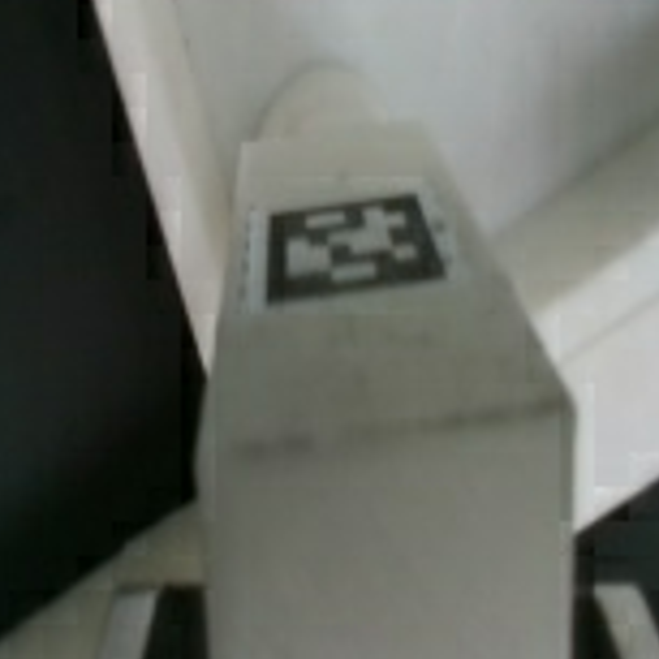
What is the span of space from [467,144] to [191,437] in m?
0.071

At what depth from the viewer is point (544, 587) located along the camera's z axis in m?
0.066

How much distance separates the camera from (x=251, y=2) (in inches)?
5.22

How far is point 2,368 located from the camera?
15.0cm

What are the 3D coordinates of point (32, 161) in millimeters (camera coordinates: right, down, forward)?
(-62, -20, 140)

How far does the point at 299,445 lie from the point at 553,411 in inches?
0.92

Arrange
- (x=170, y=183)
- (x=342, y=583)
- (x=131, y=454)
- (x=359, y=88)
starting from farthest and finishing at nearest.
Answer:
(x=131, y=454)
(x=359, y=88)
(x=170, y=183)
(x=342, y=583)

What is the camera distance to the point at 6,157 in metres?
0.140

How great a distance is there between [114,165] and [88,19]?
17mm

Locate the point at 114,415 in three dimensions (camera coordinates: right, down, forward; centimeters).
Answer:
(-4.8, 1.1, 15.3)

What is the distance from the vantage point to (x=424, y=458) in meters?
0.063

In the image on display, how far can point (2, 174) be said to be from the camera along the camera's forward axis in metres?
0.141

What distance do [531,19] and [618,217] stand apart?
0.028 metres

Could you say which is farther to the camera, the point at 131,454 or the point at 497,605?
the point at 131,454

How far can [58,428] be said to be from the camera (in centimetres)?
15.3

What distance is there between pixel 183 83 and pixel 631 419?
90 mm

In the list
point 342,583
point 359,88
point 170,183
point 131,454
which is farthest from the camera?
point 131,454

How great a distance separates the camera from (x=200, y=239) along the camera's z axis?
4.62 inches

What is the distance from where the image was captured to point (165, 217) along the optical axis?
0.115 meters

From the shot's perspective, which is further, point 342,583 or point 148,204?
point 148,204

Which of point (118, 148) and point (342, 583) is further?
point (118, 148)

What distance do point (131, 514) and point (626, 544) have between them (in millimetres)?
118

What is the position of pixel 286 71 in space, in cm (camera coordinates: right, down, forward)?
(-0.9, -2.9, 13.6)
